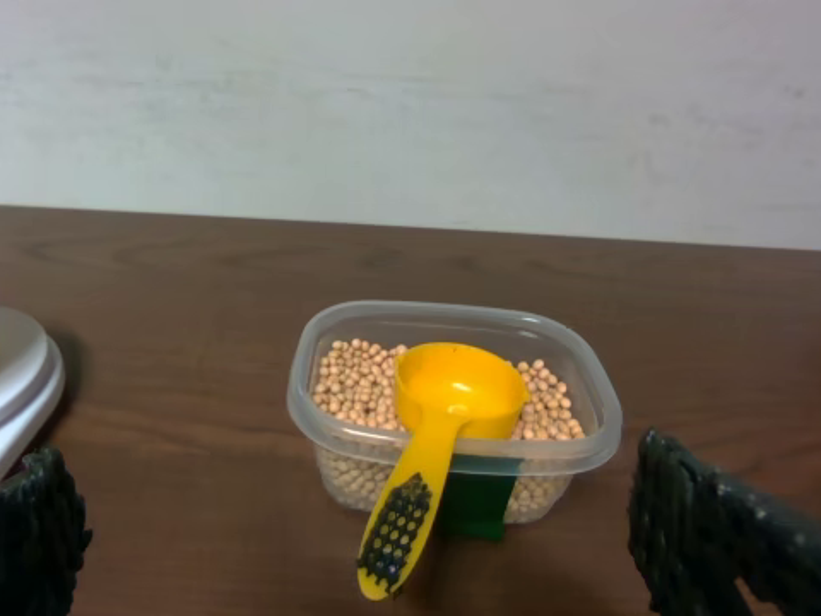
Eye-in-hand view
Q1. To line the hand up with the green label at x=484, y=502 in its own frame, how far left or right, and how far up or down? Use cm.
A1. It's 6.7 cm to the right and 12.3 cm down in the gripper's frame.

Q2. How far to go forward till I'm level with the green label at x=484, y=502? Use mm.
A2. Around 129 mm to go.

